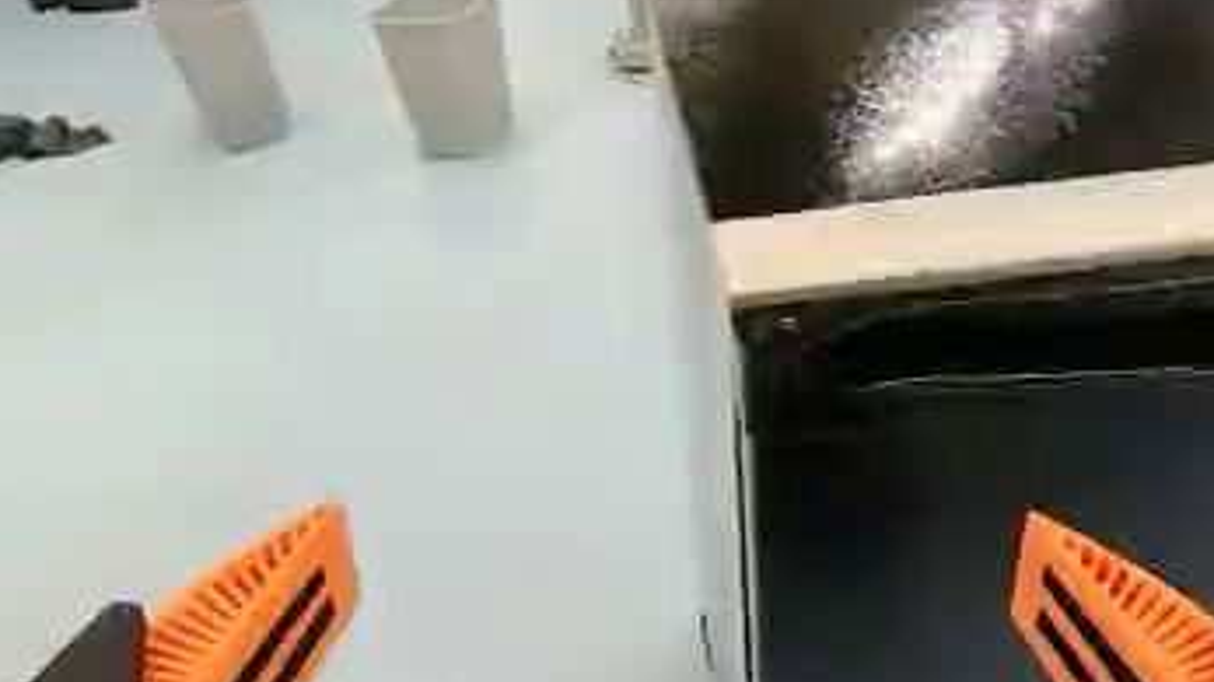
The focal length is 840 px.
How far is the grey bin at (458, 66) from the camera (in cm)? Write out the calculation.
Actual size ≈ 26.7 cm
Edge pixels: (394, 75), (505, 60)
Apparent size = √((505 − 394)² + (75 − 60)²) = 112 px
Depth = focal length × actual size ÷ apparent size = 840 × 26.7 ÷ 112 = 200.2 cm
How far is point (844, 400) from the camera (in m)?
0.285
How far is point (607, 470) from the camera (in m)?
1.295
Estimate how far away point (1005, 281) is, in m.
0.296
